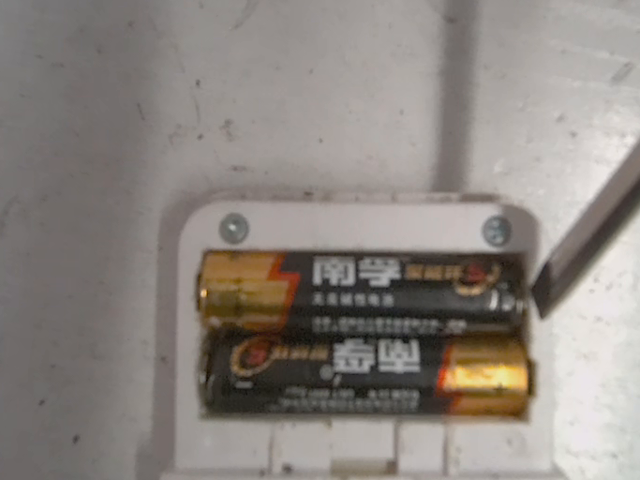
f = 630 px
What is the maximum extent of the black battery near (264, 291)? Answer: 4.3 cm
